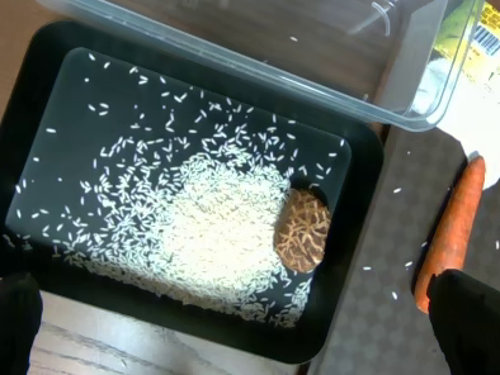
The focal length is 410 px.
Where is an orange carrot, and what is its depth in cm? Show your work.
Pixel: (452, 236)
Opposite edges: (424, 312), (483, 159)
Span in the image = √((483 − 424)² + (312 − 159)²) = 164 px
Physical span ≈ 13.7 cm
Distance from the camera = focal length × physical span / span in the image = 410 × 13.7 / 164 = 34.2 cm
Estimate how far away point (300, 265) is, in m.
0.319
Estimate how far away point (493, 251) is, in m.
0.355
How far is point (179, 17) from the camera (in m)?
0.335
